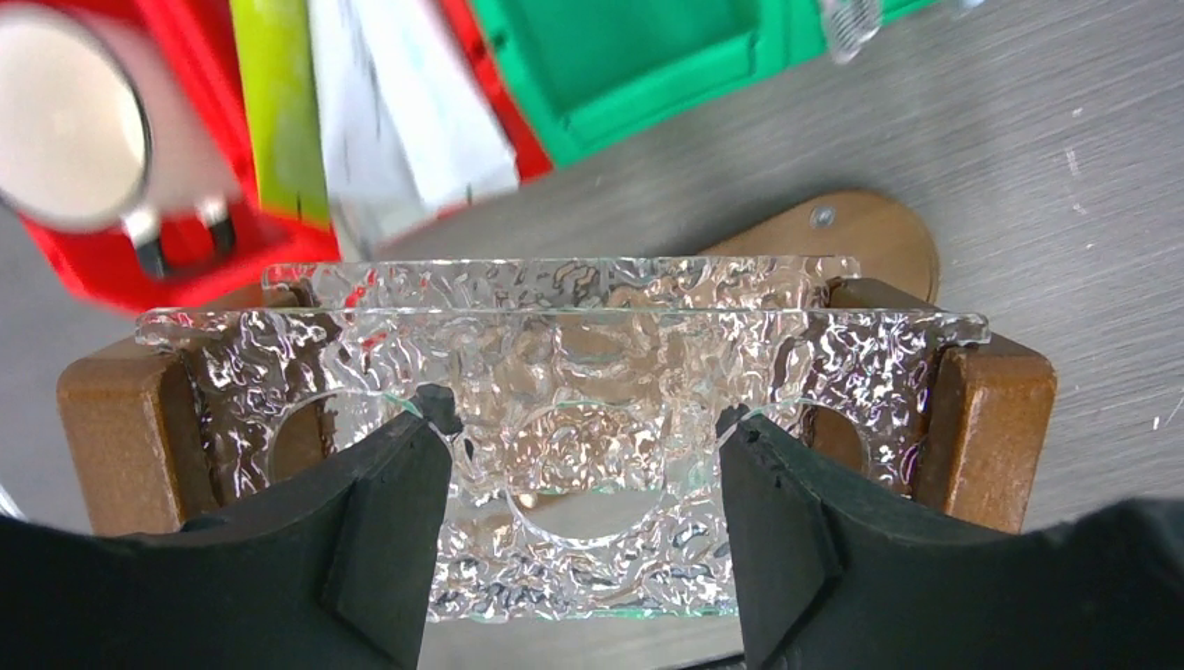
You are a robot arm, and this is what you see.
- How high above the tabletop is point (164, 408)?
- Its height is 0.252m.
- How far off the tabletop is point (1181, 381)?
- It's 0.000m up.
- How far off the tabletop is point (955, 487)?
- It's 0.237m up.
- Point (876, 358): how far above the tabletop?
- Its height is 0.230m.
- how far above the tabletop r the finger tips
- The drop is 0.212m.
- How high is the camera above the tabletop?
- The camera is at 0.348m.
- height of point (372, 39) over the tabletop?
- It's 0.067m up.
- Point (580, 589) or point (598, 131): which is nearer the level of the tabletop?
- Point (598, 131) is lower.
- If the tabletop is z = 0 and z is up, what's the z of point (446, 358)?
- It's 0.237m up.
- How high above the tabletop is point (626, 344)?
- Its height is 0.234m.
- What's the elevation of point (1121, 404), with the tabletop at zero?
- Its height is 0.000m.
